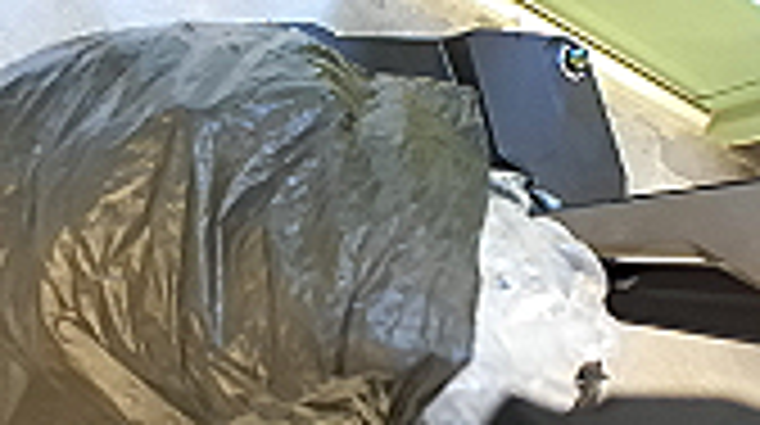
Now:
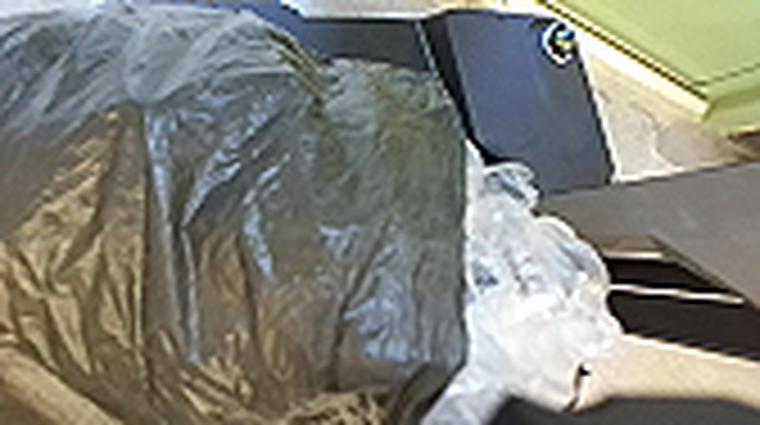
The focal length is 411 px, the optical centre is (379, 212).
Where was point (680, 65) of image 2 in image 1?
[683, 79]
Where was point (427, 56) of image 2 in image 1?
[450, 75]
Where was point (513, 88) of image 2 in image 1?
[531, 104]
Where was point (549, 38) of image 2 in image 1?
[564, 57]
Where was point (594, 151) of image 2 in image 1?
[608, 166]
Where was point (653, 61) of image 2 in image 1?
[656, 74]
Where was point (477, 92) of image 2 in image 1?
[498, 109]
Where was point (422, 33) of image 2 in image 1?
[445, 54]
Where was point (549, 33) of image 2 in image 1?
[564, 52]
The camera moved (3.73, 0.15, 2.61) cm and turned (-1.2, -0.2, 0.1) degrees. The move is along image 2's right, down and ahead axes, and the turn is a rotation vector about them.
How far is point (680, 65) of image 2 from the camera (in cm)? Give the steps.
In image 1: (683, 79)
Lens distortion: small
With the camera's turn undone = (683, 79) rotated by (1.2, 0.2, -0.1) degrees = (687, 69)
Shift in x = 687 − 680 = 7 px, too small to triangulate
Depth ≈ 104.6 cm
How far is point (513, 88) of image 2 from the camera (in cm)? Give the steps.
In image 1: (531, 104)
Lens distortion: small
With the camera's turn undone = (531, 104) rotated by (1.2, 0.2, -0.1) degrees = (533, 94)
Shift in x = 533 − 513 = 20 px
Pixels from centre = 533 − 379 = 154 px
Depth = (focal length × move right − pixels from centre × move ahead) / shift = (411 × 3.73 − 154 × 2.61) / 20 = (1533.03 − 401.94) / 20 = 1131.09 / 20 = 56.6 cm
